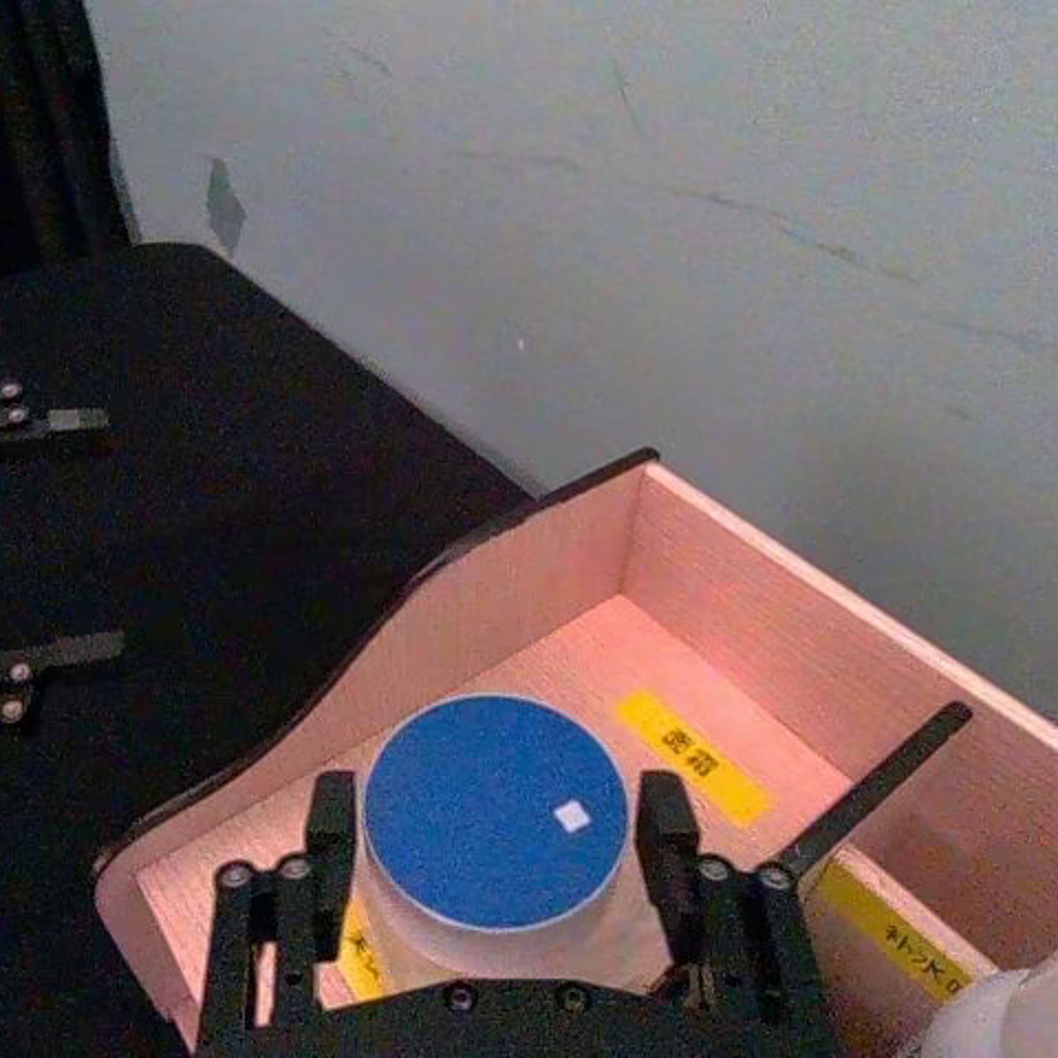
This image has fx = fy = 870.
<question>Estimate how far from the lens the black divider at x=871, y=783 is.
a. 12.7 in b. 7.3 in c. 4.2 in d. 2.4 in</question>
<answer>b. 7.3 in</answer>
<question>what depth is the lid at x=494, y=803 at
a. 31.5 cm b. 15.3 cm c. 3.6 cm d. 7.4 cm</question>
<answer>b. 15.3 cm</answer>
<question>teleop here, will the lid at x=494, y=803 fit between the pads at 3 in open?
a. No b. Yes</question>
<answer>b. Yes</answer>
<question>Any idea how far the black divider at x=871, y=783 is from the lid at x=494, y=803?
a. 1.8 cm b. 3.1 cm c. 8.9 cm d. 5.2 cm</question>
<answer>c. 8.9 cm</answer>
